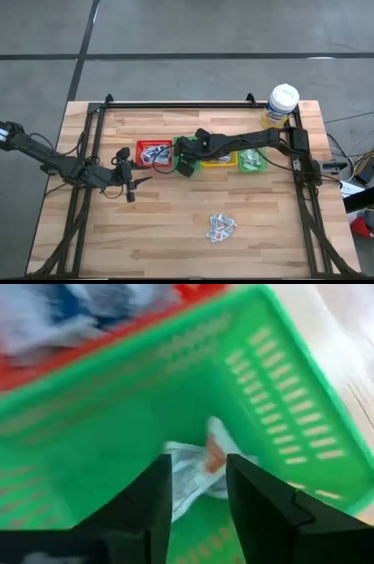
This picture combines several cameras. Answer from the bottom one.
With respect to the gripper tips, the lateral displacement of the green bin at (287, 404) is five centimetres right.
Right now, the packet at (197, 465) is five centimetres from the gripper tips.
